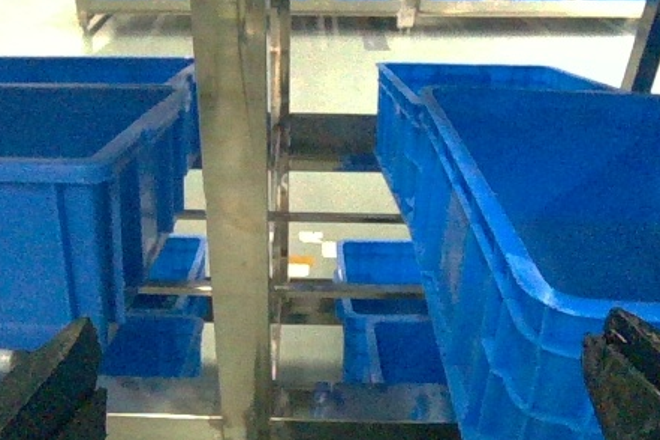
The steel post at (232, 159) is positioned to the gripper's left.
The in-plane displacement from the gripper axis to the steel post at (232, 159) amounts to 1.7 inches left and 3.6 inches down.
